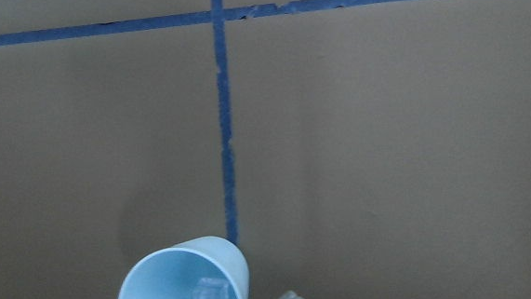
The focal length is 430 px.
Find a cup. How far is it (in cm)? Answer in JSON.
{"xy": [185, 286], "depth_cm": 32.5}
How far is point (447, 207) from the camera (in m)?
0.32
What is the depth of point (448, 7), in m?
0.33
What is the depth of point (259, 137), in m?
0.34
